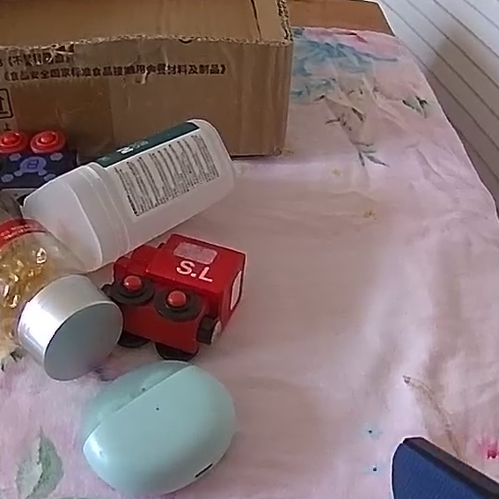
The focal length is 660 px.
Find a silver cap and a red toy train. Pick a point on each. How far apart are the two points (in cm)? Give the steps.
Silver cap: pixel (71, 324), depth ≈ 24.8 cm
Red toy train: pixel (179, 292), depth ≈ 26.9 cm
Gap in the image plane ≈ 4.2 cm
Depth gap = 26.9 − 24.8 = 2.1 cm
Straight-line distance = √(gap in the image plane² + depth gap²) = √(4.2² + 2.1²) = 4.7 cm
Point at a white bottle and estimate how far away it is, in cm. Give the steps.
Pixel: (144, 189)
Edge pixels: (53, 235), (226, 148)
Apparent span = √((226 − 53)² + (235 − 148)²) = 194 px
True span ≈ 8.9 cm
Depth = focal length × true span / apparent span = 660 × 8.9 / 194 = 30.3 cm
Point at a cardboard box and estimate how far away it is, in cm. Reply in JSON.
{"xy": [188, 14], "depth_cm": 50.6}
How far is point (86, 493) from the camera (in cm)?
23.9
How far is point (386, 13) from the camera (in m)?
0.718
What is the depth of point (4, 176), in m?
0.330
